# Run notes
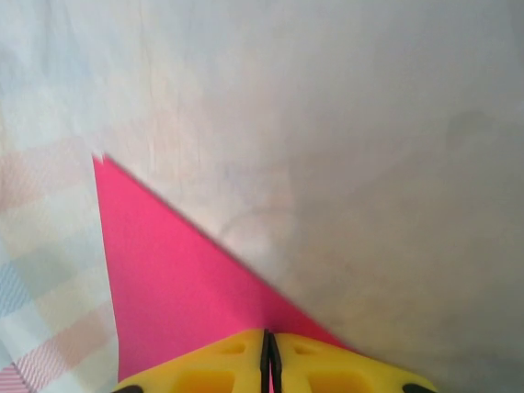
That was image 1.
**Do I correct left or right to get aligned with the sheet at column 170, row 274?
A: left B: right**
A: left

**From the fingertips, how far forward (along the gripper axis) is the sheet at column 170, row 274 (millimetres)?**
23 mm

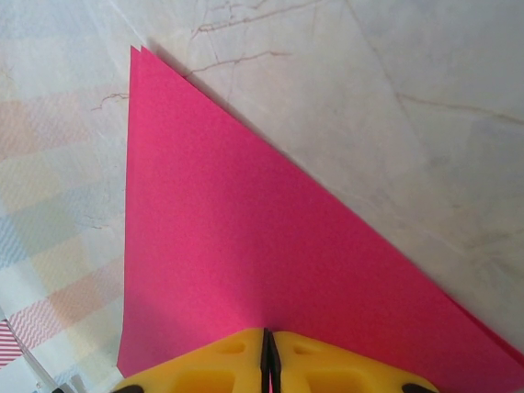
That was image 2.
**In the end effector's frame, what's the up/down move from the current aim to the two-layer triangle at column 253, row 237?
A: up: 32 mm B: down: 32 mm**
A: up: 32 mm

